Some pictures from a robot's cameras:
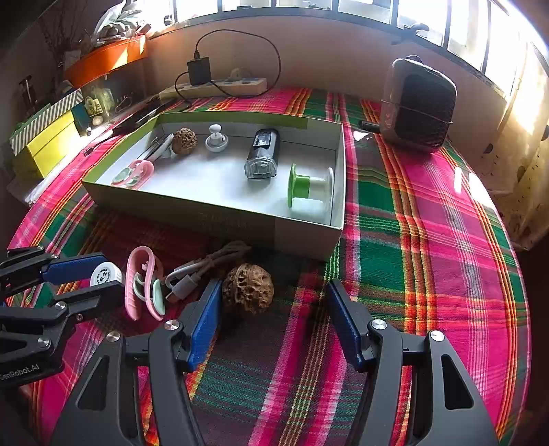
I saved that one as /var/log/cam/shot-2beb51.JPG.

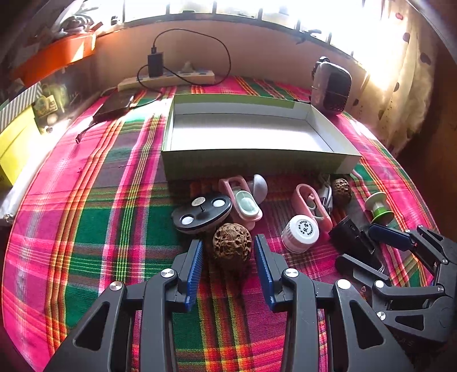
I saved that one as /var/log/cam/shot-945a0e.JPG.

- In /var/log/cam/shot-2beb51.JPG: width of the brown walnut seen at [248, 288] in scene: 1.1 inches
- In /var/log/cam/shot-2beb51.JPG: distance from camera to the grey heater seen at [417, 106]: 7.5 inches
